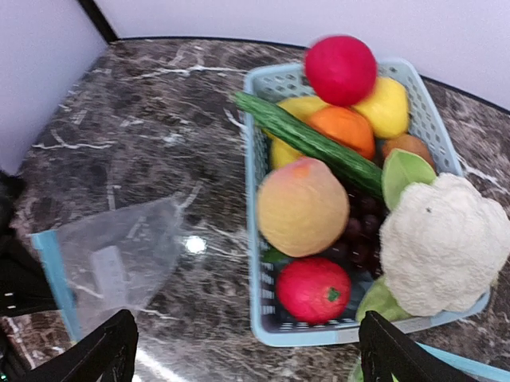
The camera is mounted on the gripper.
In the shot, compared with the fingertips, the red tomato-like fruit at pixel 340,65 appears higher.
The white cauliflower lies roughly 14 centimetres from the fingertips.
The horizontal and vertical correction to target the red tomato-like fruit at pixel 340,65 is 9 centimetres to the right and 10 centimetres up.
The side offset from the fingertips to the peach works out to 4 centimetres to the right.
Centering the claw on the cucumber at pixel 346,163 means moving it 9 centimetres to the right and 1 centimetre up.
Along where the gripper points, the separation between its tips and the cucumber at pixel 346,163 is 16 centimetres.
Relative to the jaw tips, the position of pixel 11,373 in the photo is lower.
